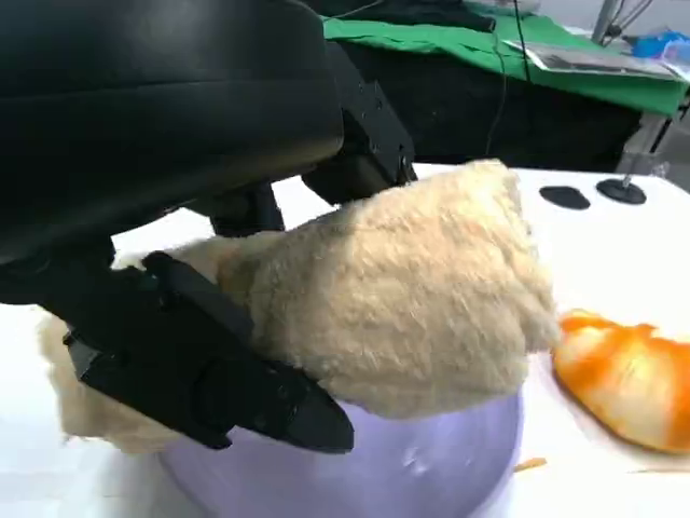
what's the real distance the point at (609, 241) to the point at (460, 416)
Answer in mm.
Best guess: 289 millimeters.
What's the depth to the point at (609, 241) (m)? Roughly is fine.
It's roughly 0.41 meters from the lens.
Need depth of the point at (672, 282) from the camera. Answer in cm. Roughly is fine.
36 centimeters from the camera.
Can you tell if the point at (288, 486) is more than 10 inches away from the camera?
Nope.
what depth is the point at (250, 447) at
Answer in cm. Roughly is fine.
Depth: 21 centimeters.
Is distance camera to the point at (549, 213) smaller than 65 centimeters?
Yep.
